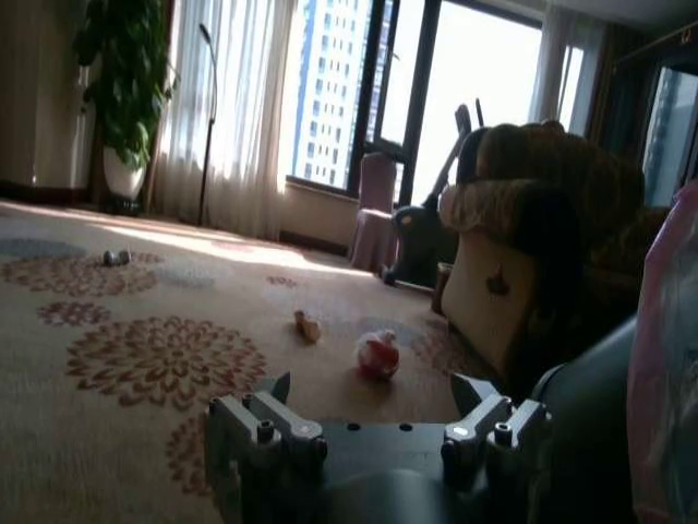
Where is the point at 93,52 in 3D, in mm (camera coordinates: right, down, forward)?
(-1989, -1220, 2698)

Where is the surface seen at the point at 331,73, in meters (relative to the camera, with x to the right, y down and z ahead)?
(-0.238, -1.548, 3.799)

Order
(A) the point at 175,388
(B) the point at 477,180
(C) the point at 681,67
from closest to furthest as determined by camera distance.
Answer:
(A) the point at 175,388 < (B) the point at 477,180 < (C) the point at 681,67

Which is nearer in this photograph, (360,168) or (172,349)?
(172,349)

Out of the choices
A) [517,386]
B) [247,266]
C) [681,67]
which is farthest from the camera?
[681,67]

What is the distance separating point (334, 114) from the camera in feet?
12.637

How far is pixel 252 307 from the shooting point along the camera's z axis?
1684mm

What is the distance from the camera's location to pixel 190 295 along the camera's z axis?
163.6 cm

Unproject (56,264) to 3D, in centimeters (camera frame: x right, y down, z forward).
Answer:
(-134.0, -0.3, 158.8)

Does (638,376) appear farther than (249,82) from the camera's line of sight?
No

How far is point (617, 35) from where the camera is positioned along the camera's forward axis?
142.06 inches

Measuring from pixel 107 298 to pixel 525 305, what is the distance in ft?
5.364

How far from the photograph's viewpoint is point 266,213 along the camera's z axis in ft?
11.848

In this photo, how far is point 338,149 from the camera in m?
3.900

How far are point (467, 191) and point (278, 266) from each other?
1417mm

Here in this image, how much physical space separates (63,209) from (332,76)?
8.424ft

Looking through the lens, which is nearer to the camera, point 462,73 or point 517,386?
point 517,386

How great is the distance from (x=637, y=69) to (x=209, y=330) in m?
4.162

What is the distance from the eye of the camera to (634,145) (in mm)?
3429

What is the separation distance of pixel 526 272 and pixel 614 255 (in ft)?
2.304

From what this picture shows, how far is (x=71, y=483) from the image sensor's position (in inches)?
24.93

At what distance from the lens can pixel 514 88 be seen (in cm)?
393.0

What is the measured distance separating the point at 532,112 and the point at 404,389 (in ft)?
11.495
